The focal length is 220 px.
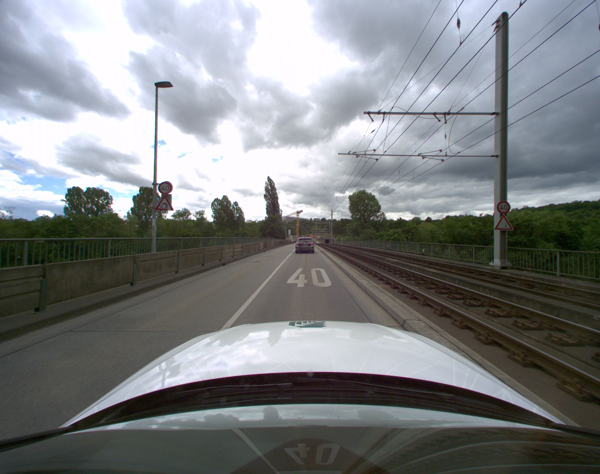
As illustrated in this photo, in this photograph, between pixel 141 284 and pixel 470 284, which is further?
pixel 470 284

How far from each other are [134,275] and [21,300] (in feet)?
7.98

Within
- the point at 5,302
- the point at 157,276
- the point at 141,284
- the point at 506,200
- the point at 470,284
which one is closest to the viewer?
the point at 5,302

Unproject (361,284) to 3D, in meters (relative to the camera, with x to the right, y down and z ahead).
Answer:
(1.70, 1.43, 6.61)

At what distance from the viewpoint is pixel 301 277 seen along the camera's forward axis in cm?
821

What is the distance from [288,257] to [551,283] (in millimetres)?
13450

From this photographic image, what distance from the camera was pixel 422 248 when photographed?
1839 centimetres

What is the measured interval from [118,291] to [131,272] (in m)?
0.83

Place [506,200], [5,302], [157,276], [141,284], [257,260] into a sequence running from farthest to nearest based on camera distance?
[257,260] → [506,200] → [157,276] → [141,284] → [5,302]

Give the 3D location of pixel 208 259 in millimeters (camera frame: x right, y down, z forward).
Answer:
(-4649, 1149, 10953)

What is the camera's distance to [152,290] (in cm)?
619

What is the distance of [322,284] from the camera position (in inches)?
276

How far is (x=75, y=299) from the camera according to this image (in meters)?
4.68

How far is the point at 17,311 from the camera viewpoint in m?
3.83

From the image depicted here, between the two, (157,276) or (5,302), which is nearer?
(5,302)

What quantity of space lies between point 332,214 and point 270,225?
22183 millimetres

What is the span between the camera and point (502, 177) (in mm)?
10517

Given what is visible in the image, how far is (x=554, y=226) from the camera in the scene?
69.5 m

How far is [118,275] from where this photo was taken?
18.6ft

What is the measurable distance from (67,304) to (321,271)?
7.56 m

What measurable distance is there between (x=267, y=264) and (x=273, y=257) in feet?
15.1

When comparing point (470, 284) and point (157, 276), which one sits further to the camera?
point (157, 276)

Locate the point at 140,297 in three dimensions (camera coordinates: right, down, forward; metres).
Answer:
(-3.99, 1.50, 5.47)
